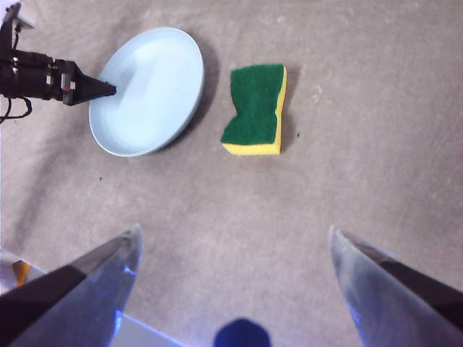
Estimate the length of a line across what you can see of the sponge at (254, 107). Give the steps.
Physical size ≈ 10.5 cm
Edge pixels: (250, 154), (258, 64)
Size in pixels = √((258 − 250)² + (154 − 64)²) = 90 px
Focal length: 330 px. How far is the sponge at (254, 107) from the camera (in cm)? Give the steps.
Depth = focal length × physical size / size in pixels = 330 × 10.5 / 90 = 38.5 cm
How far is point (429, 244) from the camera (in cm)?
28.6
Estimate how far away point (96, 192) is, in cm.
48.0
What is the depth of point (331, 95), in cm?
36.5
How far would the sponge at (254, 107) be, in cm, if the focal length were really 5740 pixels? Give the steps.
Depth = focal length × physical size / size in pixels = 5740 × 10.5 / 90 = 669.7 cm
